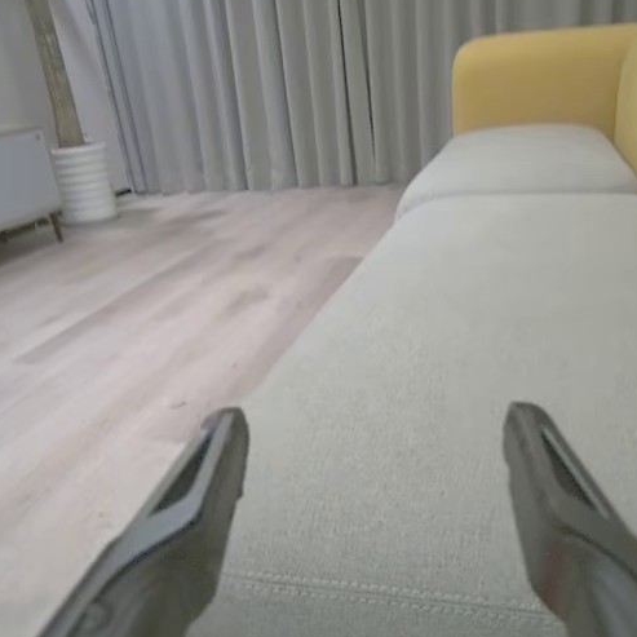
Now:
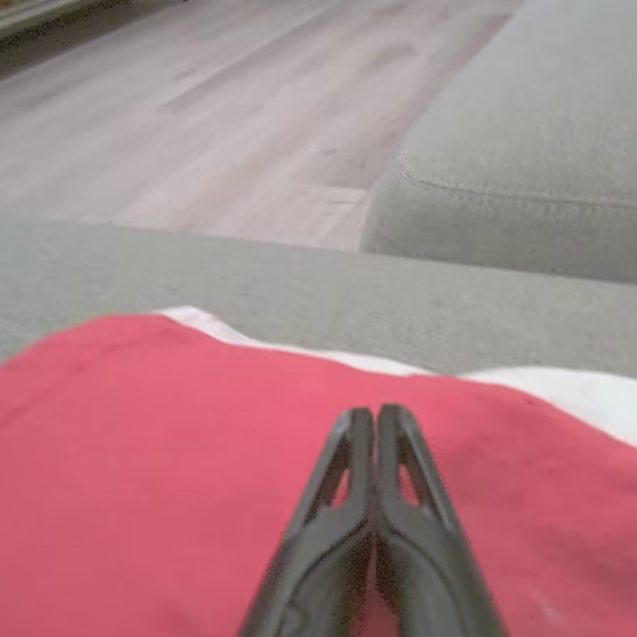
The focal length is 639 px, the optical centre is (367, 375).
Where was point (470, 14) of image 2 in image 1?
[320, 258]
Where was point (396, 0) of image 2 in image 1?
[256, 243]
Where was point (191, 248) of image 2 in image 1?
out of view
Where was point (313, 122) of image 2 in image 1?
[167, 372]
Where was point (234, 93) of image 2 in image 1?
[94, 342]
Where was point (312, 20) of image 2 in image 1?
[178, 263]
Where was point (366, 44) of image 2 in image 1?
[225, 288]
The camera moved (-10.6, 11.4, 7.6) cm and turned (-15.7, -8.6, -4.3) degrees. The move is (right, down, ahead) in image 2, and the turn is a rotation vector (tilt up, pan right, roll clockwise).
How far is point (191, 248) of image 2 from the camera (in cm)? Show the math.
In image 1: out of view, so can't triangulate
Depth by eye ≈ 27.7 cm
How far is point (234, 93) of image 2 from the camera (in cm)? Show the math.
In image 1: (94, 342)
Lens distortion: small
Without the rotation = (94, 342) rotated by (15.7, 8.6, 4.3) degrees = (200, 148)
Parallax in y = 148 - 93 = 55 px
Pixels from centre = 148 - 375 = -227 px
Depth = (focal length * move down - pixels from centre * move ahead) / parallax = (639 * 11.4 - (-227) * 7.6) / 55 = (7284.6 - (-1725.2)) / 55 = 9009.8 / 55 = 163.8 cm
